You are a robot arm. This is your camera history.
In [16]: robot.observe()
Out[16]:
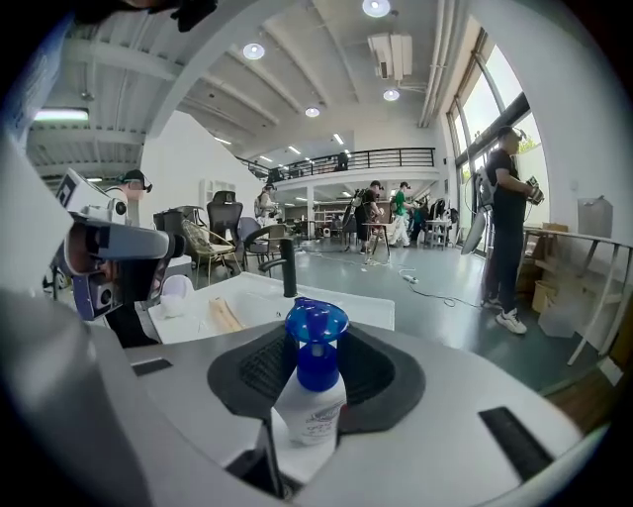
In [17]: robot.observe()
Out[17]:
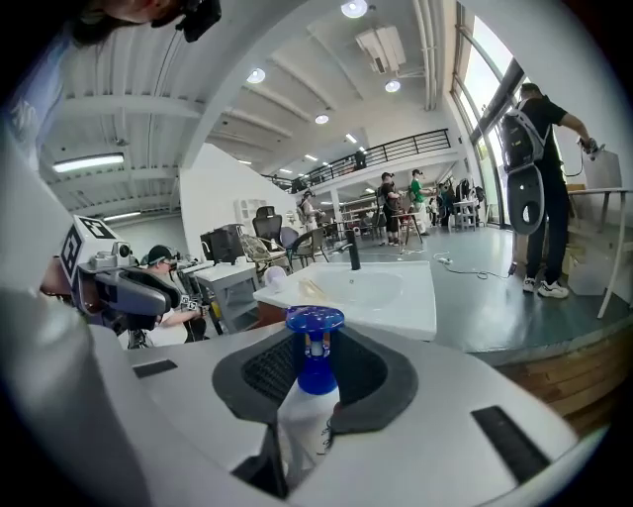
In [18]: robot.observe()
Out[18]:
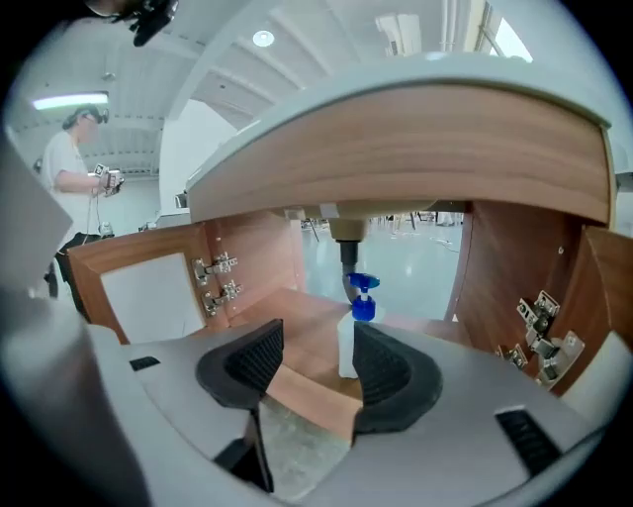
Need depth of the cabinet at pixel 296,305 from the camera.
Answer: 0.40 m
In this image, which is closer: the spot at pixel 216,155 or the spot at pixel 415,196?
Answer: The spot at pixel 415,196
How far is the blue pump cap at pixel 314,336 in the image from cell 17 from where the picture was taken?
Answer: 0.09 m
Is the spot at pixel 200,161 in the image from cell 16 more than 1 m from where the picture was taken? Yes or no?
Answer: Yes
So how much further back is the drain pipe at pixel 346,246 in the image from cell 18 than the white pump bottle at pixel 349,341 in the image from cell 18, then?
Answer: 0.12 m
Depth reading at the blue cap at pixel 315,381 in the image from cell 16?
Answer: 0.09 m
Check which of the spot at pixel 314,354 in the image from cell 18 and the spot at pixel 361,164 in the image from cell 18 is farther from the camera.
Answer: The spot at pixel 314,354 in the image from cell 18
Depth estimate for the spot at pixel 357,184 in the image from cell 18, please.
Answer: 0.09 m
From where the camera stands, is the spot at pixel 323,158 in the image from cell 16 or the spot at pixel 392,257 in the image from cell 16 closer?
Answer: The spot at pixel 392,257 in the image from cell 16
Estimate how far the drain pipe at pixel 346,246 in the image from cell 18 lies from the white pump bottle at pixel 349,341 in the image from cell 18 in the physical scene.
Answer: 0.17 m
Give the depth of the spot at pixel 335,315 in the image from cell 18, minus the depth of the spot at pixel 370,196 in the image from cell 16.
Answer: -2.42 m
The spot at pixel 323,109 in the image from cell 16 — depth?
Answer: 5.06 m
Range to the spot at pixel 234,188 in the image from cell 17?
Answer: 3.79 m
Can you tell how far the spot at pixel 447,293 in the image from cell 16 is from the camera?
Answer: 1.25 m
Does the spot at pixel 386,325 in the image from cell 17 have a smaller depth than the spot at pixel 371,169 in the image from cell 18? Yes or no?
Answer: No
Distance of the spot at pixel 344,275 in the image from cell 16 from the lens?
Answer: 1.98 m
